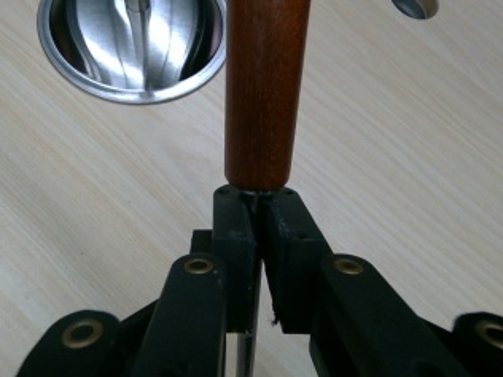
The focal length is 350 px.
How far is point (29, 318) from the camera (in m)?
0.200
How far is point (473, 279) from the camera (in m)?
0.246
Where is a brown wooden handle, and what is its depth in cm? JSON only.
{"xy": [266, 21], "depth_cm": 7.1}
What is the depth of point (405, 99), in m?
0.285
